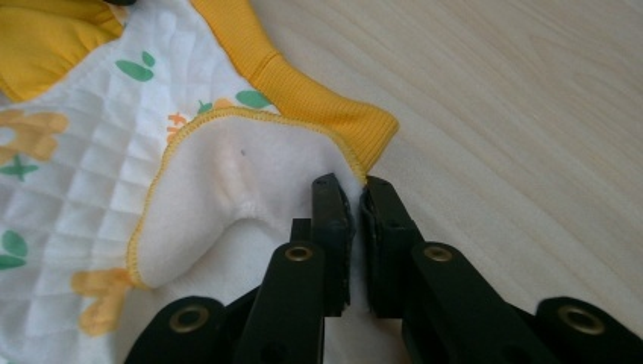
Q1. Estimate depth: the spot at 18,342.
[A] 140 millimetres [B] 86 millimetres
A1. [B] 86 millimetres

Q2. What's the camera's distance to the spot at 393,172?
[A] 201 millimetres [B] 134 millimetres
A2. [B] 134 millimetres

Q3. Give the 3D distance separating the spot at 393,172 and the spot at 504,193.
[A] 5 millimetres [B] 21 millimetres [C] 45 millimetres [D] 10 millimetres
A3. [C] 45 millimetres

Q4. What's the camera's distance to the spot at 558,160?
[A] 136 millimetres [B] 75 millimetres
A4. [A] 136 millimetres

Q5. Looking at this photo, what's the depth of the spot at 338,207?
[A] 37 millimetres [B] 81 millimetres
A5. [B] 81 millimetres

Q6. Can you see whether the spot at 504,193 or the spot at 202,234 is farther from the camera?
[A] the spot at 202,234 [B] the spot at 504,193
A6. [B] the spot at 504,193

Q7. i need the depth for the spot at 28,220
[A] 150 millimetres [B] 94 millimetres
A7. [B] 94 millimetres

